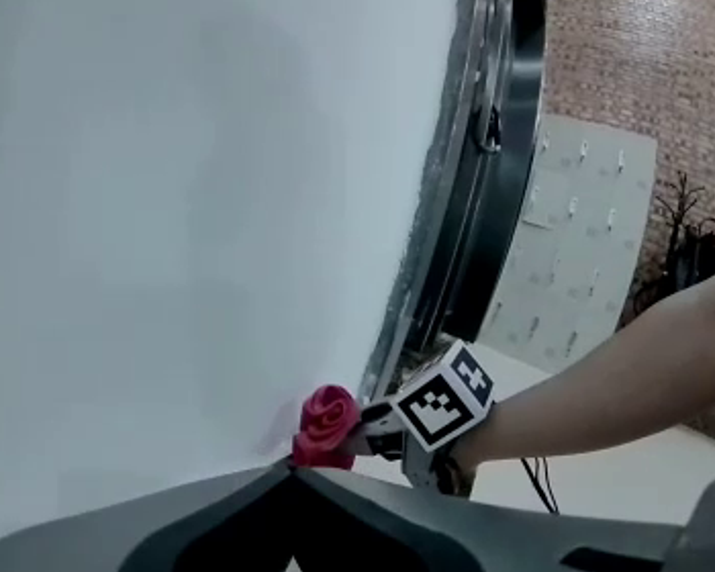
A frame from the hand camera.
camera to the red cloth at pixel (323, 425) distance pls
337 mm
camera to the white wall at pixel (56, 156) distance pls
102 mm
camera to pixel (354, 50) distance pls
266 mm
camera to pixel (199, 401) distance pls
232 mm
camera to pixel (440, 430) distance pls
268 mm
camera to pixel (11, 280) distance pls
97 mm
